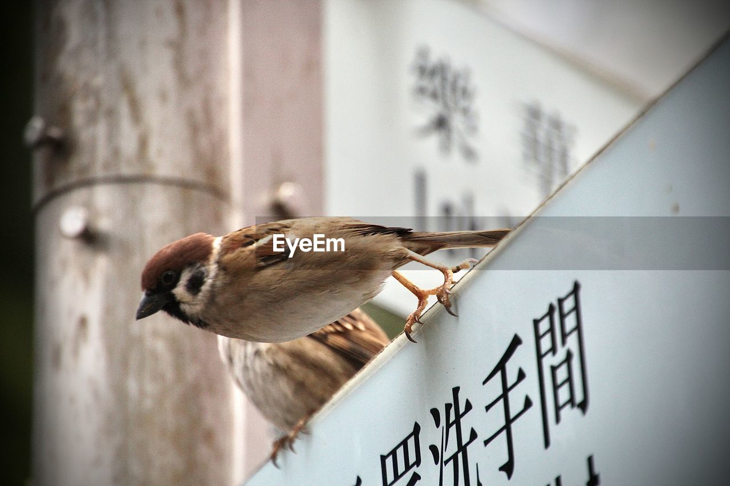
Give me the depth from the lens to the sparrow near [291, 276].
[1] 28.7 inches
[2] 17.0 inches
[2]
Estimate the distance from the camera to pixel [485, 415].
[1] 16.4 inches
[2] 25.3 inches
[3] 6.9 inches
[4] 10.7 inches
[1]
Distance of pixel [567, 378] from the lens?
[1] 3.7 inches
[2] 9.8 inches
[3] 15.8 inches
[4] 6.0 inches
[3]
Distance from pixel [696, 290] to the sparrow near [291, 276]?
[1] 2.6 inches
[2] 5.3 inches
[2]
